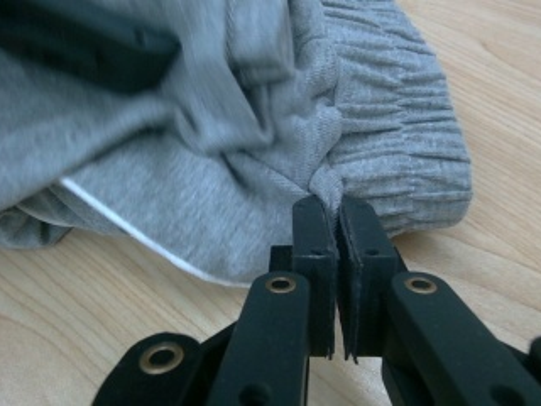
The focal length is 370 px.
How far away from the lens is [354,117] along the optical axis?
0.099 m

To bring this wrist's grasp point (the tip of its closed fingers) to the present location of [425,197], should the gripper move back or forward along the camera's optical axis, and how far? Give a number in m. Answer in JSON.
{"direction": "back", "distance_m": 0.018}

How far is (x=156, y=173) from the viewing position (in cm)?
9.6

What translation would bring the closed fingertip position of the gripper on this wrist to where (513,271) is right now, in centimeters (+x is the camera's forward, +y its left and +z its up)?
(0.7, -6.5, -1.7)

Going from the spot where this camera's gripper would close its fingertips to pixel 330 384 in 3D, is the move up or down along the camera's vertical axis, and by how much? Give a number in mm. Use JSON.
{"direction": "down", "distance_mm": 49}

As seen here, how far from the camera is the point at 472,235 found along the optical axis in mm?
127

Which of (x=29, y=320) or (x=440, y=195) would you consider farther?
(x=29, y=320)

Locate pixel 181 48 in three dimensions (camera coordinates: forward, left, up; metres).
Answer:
(0.089, 0.021, 0.037)

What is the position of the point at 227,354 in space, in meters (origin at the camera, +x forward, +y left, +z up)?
(0.052, 0.006, -0.021)

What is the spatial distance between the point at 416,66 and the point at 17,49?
100 millimetres

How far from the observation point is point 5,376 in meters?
0.125

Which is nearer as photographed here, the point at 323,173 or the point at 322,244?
the point at 322,244

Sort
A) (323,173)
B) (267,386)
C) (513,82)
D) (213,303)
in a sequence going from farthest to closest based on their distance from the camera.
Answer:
(513,82) → (213,303) → (323,173) → (267,386)

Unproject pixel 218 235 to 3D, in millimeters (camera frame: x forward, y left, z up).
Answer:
(95, 13, -8)

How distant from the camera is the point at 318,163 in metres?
0.097

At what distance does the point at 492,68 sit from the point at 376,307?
0.151 metres

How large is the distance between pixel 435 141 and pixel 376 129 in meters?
0.016

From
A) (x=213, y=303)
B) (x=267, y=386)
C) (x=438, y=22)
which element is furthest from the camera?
(x=438, y=22)

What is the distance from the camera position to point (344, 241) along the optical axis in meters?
0.082

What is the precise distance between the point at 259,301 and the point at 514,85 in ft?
0.537

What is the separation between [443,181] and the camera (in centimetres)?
9.3

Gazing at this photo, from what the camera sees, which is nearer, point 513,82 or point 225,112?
point 225,112

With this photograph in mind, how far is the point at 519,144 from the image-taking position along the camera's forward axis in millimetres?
143

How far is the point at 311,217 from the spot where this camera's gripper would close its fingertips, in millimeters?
25

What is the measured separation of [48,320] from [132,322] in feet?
0.100

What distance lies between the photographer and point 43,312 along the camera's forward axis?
0.441 feet

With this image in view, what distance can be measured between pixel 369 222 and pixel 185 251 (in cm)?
4.5
